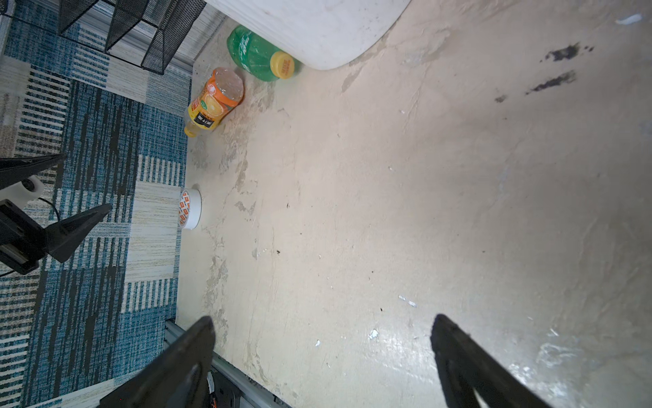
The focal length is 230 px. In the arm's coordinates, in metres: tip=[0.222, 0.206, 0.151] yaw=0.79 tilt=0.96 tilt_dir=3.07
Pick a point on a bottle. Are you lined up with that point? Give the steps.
Bottle: pixel (218, 98)
Where the gripper would land if it went straight down: (430, 290)
Offset right in the picture ≈ -0.318 m
Offset up in the picture ≈ 0.287 m
Picture right, in the arm's axes = (cos(yaw), sin(yaw)) = (cos(0.79), sin(0.79)) = (0.704, 0.710)
Picture up, in the arm's axes = (-sin(yaw), cos(yaw)) = (-0.710, 0.704)
Move = offset right · picture right + offset up · picture up = -0.318 · (0.704, 0.710) + 0.287 · (-0.710, 0.704) = (-0.428, -0.024) m
New position = tip + move = (0.222, 0.206) + (-0.428, -0.024) = (-0.206, 0.182) m
Length of the move = √((-0.428)² + (-0.024)²) = 0.429 m
Lined up (within 0.02 m)? 0.429 ≥ 0.02, so no
